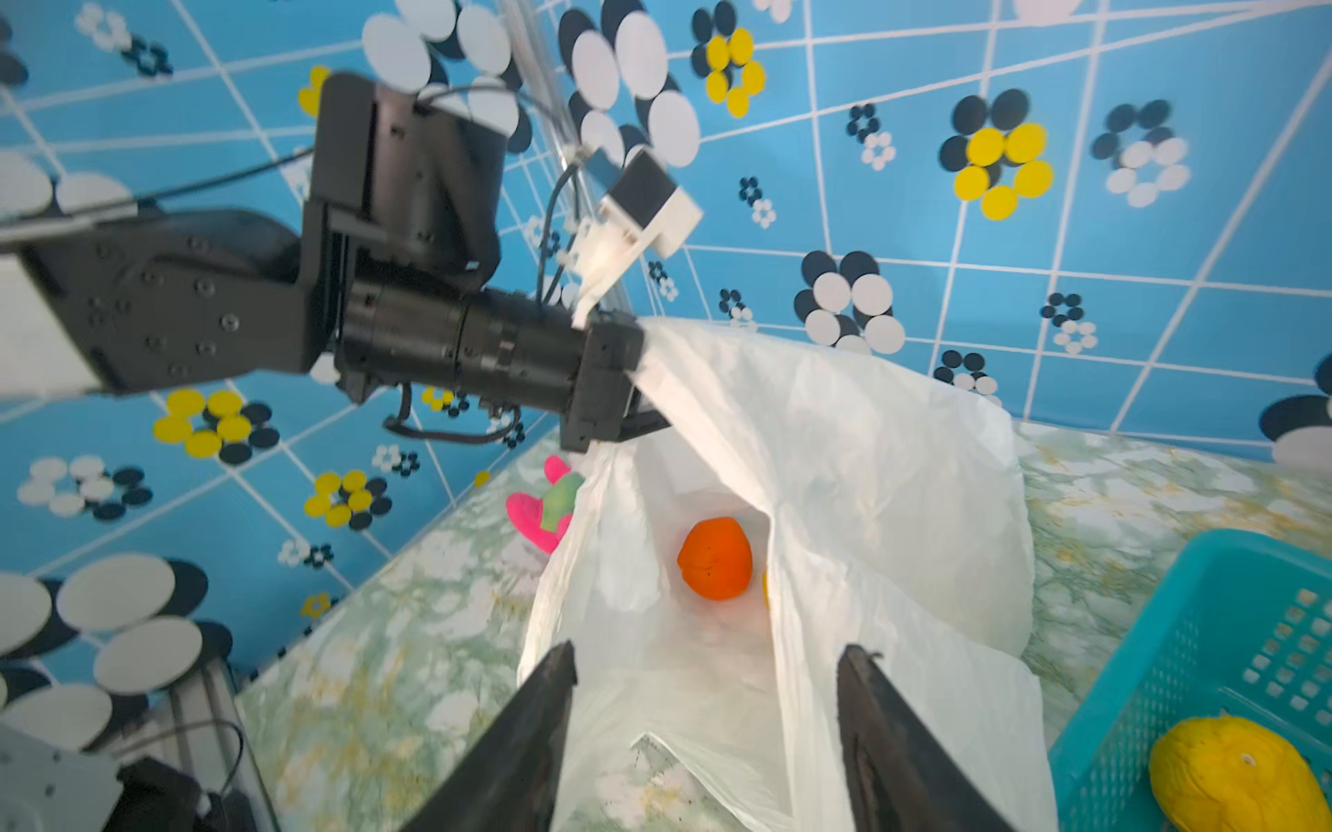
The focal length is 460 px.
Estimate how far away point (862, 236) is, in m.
0.596
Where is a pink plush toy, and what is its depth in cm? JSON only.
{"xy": [538, 515], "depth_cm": 54.1}
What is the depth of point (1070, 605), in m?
0.386
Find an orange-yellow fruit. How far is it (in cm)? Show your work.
Position in the image: (714, 559)
Edges: (682, 574), (749, 546)
Span in the image = √((749 - 682)² + (574 - 546)²) = 73 px
Real span ≈ 7.0 cm
Distance from the camera = focal length × real span / span in the image = 460 × 7.0 / 73 = 44.1 cm
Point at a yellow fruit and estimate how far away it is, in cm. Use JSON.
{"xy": [1232, 778], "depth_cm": 24.2}
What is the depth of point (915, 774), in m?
0.062
